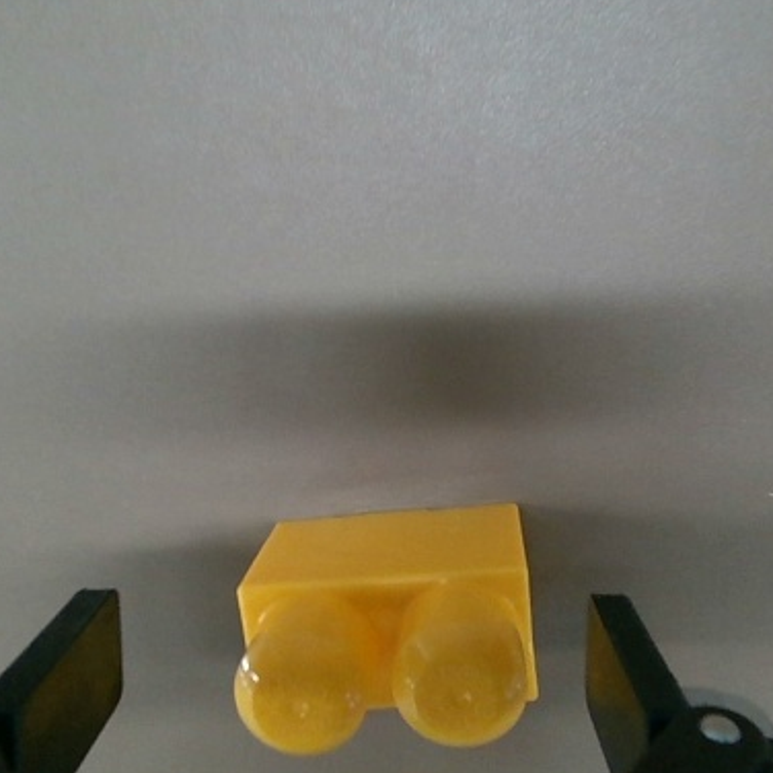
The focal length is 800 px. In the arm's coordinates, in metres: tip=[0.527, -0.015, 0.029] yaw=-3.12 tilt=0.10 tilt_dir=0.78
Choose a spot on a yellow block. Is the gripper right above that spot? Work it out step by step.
Yellow block: at (387, 621)
Where the gripper would land: (361, 596)
Offset right in the picture ≈ 0.005 m
Offset up in the picture ≈ -0.005 m
Picture right, in the arm's axes = (cos(yaw), sin(yaw)) = (cos(-3.12), sin(-3.12)) = (-1.000, -0.022)
Picture up, in the arm's axes = (-sin(yaw), cos(yaw)) = (0.022, -1.000)
Move = offset right * picture right + offset up * picture up = 0.005 * (-1.000, -0.022) + (-0.005) * (0.022, -1.000) = (-0.005, 0.005) m
Goal = tip + move = (0.527, -0.015) + (-0.005, 0.005) = (0.522, -0.010) m
Length of the move = sqrt((-0.005)^2 + 0.005^2) = 0.007 m
Lined up (within 0.02 m)? 0.007 < 0.02, so yes
